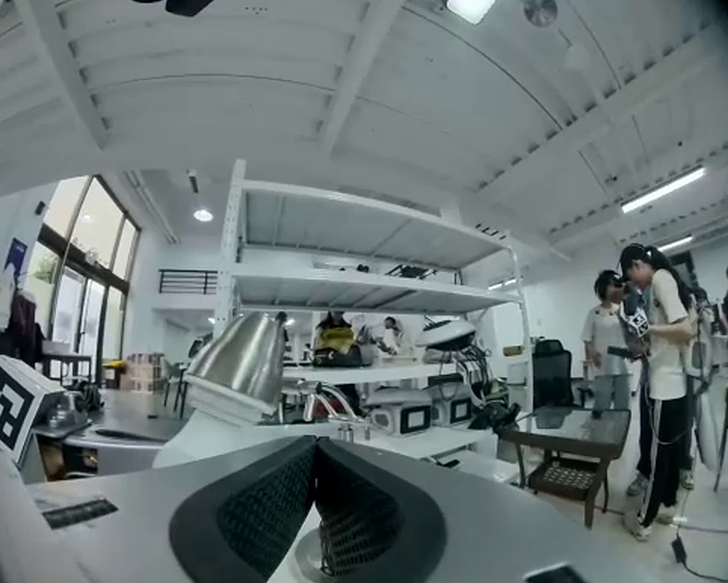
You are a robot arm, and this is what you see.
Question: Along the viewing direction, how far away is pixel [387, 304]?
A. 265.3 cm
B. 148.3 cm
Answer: B

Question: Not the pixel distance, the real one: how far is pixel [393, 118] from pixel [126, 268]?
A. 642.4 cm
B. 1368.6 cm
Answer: A

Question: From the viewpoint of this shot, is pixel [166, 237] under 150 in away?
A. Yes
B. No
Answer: B

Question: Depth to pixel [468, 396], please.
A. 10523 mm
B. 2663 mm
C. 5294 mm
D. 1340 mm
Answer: D

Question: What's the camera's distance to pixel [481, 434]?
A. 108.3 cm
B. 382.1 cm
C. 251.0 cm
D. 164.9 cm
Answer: A

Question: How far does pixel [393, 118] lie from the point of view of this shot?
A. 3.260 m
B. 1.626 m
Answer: B

